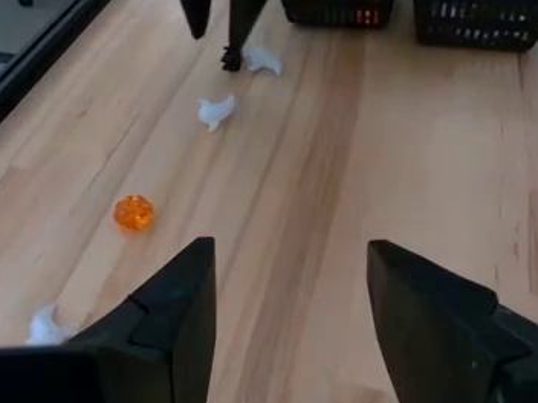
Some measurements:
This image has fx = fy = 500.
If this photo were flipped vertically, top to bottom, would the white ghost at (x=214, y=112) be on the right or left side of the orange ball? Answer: right
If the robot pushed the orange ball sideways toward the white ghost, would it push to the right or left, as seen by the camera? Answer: right
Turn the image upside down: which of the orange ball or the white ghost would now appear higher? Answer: the orange ball
